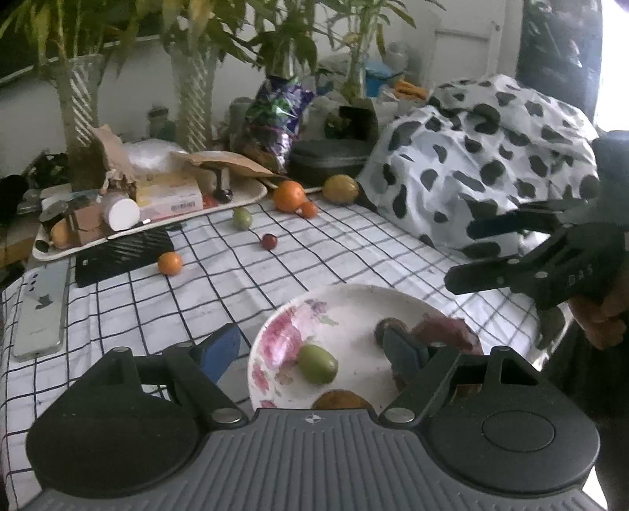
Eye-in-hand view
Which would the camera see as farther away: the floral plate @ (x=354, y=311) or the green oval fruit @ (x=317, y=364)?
The floral plate
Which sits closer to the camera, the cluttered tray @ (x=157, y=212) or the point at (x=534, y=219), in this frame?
The point at (x=534, y=219)
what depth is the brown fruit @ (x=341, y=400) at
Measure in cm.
17.9cm
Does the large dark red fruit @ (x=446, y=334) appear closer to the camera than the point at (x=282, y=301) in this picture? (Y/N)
Y
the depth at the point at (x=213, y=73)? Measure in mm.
461mm
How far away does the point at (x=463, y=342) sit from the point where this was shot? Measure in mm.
180mm
